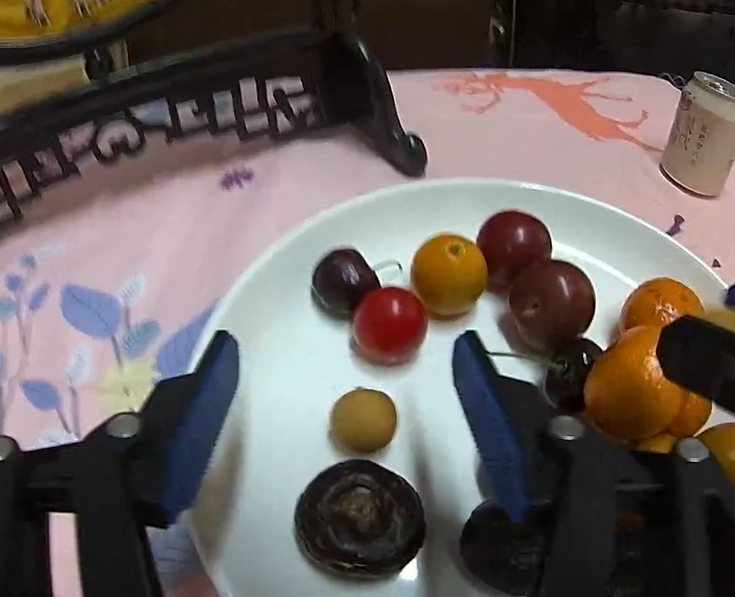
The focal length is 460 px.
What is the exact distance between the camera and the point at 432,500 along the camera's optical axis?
155 millimetres

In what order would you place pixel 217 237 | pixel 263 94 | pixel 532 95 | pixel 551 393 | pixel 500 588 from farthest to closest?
pixel 532 95 > pixel 263 94 > pixel 217 237 > pixel 551 393 > pixel 500 588

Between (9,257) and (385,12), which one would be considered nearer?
(9,257)

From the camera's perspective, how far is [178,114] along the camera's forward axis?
0.883 ft

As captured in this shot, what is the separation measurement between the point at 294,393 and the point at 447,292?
0.077m

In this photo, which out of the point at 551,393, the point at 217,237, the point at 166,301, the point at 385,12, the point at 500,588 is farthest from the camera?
the point at 385,12

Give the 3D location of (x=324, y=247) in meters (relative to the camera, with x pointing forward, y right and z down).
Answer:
(0.211, -0.020, -0.024)

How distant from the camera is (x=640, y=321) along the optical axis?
6.88 inches

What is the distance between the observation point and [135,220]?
266mm

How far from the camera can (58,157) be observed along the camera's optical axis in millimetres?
234

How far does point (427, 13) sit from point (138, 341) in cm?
94.5

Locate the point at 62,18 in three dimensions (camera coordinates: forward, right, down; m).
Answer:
(0.179, -0.175, -0.152)

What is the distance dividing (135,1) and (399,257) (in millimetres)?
216

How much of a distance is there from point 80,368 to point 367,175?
22.1 centimetres

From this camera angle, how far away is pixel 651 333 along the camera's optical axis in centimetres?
13.2

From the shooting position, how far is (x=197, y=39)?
82.5 cm

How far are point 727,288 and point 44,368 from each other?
1.143ft

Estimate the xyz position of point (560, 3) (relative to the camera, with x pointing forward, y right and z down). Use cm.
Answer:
(77.6, 44.0, -62.2)

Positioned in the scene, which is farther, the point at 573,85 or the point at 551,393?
the point at 573,85

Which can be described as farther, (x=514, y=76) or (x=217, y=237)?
(x=514, y=76)

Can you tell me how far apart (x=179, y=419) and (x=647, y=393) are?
133 mm

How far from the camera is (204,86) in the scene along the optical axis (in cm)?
26.0

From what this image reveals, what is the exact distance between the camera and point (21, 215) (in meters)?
0.244
